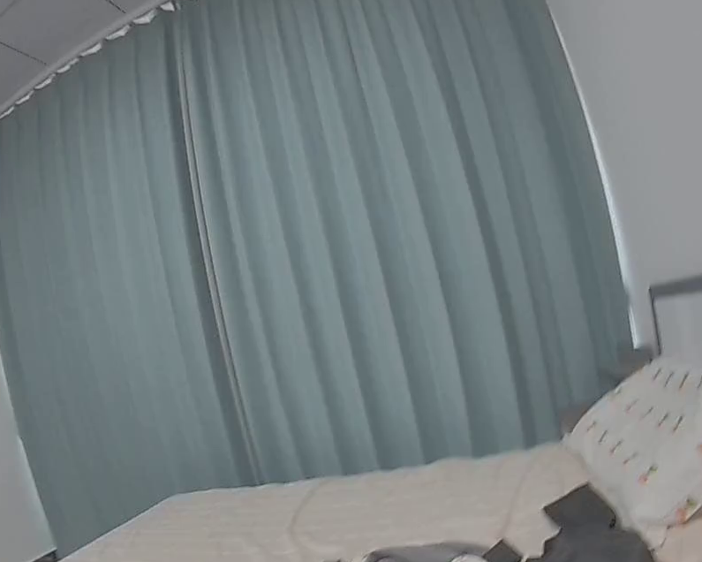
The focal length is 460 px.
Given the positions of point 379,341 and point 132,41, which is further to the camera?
point 132,41

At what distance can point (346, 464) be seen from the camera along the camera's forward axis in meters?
1.80

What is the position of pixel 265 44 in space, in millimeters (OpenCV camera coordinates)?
(-402, -1129, 2127)

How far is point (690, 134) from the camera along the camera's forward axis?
3.017ft

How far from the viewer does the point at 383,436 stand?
1.77 meters

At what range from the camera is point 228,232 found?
6.759 ft

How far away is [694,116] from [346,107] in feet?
4.53

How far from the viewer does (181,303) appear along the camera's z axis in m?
2.09

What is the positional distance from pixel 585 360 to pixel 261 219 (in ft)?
4.83

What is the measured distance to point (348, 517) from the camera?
3.646 ft

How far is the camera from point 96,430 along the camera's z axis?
2.21m

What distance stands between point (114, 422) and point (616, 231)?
2.50m

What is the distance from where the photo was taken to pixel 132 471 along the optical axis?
2.12m

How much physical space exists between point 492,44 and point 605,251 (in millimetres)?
971

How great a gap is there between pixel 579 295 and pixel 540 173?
0.50m

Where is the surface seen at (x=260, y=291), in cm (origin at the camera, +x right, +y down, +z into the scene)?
(-38.9, 3.7, 198.9)

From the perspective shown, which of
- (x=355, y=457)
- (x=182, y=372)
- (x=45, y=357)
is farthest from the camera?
(x=45, y=357)

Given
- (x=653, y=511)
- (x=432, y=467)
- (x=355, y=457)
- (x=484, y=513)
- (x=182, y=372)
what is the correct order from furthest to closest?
(x=182, y=372) > (x=355, y=457) > (x=432, y=467) > (x=484, y=513) > (x=653, y=511)

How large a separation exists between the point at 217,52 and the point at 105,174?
838 mm

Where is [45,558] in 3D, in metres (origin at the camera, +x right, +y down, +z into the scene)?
(-1.966, 1.593, 2.184)

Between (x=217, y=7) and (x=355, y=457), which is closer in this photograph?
(x=355, y=457)

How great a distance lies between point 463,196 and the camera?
180.0 cm

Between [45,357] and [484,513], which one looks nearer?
[484,513]
